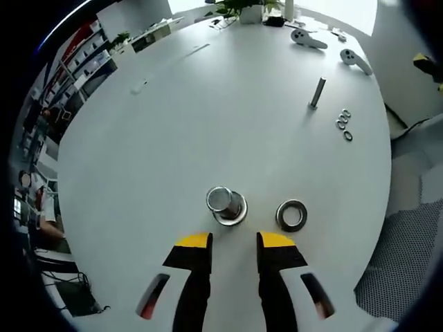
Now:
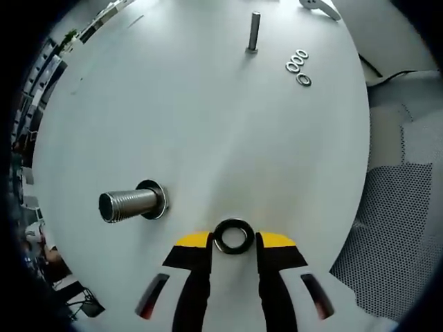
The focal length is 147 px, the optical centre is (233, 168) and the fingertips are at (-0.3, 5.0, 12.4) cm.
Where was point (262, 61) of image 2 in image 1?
[319, 117]
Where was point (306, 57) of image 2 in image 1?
[349, 115]
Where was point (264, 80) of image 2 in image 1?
[320, 133]
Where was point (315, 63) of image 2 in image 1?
[355, 121]
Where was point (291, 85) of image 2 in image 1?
[338, 139]
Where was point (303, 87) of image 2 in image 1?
[346, 141]
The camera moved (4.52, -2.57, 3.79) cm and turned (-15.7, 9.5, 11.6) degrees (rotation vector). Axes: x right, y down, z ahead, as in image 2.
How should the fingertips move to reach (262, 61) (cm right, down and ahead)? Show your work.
In image 1: (319, 117)
Lens distortion: too large to triangulate
Depth ≈ 13.9 cm
Right of the camera ≈ 3.5 cm
Down from the camera ≈ -12.7 cm
From the fingertips = (right, down, depth) − fingertips = (3.5, -12.7, 13.9) − (-0.3, 5.0, 12.4) = (3.8, -17.7, 1.5) cm
Would the fingertips close on that exact spot? no
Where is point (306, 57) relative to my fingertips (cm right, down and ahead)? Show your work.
In image 1: (349, 115)
Lens distortion: too large to triangulate
Depth ≈ 14.1 cm
Right of the camera ≈ 10.3 cm
Down from the camera ≈ -15.6 cm
From the fingertips = (right, down, depth) − fingertips = (10.3, -15.6, 14.1) − (-0.3, 5.0, 12.4) = (10.6, -20.6, 1.7) cm
Would the fingertips close on that exact spot? no
